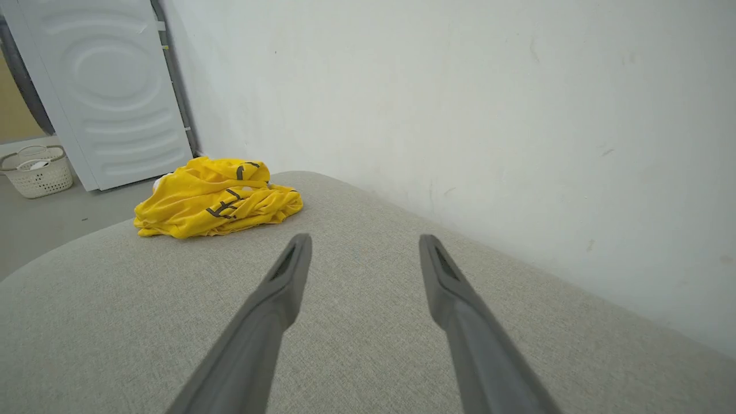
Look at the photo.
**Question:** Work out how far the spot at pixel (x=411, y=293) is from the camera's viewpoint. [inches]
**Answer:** 10.8in

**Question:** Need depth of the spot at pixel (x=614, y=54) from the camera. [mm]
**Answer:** 298mm

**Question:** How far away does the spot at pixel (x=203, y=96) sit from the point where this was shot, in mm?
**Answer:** 1277mm

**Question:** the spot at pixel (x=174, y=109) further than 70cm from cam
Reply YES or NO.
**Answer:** YES

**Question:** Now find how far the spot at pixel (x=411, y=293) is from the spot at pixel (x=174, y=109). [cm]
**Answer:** 155.1cm

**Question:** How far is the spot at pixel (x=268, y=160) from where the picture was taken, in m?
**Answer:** 1.023m

